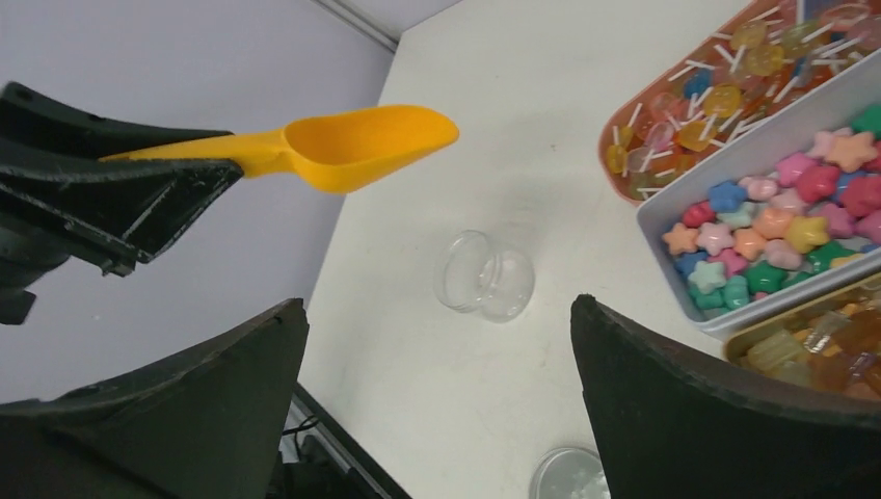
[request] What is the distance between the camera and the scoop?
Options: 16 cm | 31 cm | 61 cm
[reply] 31 cm
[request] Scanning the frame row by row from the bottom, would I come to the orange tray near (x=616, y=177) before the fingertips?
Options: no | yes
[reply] no
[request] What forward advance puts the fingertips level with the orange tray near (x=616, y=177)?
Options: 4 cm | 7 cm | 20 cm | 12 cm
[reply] 20 cm
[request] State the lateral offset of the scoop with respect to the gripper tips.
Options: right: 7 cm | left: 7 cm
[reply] left: 7 cm
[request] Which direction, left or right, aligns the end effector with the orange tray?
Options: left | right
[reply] right
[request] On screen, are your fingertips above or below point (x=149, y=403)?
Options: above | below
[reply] above
